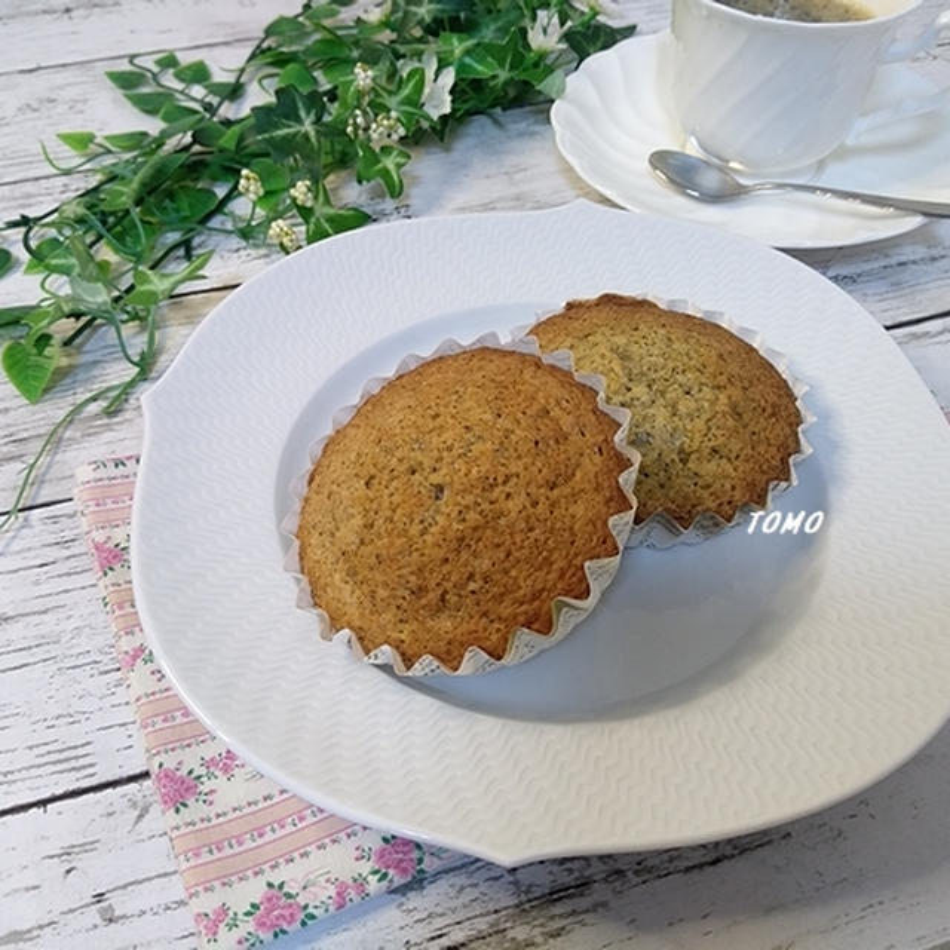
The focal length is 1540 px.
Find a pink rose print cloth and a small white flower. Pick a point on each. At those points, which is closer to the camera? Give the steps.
Pink rose print cloth: at (214, 791), depth ~ 34.3 cm
Small white flower: at (437, 86), depth ~ 51.3 cm
Comparison: 34.3 < 51.3
Answer: pink rose print cloth
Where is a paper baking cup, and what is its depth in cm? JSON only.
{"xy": [560, 604], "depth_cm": 34.0}
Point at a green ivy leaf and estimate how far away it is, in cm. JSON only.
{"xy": [164, 282], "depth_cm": 45.8}
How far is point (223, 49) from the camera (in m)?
0.57
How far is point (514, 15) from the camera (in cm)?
53.6
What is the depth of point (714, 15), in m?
0.44
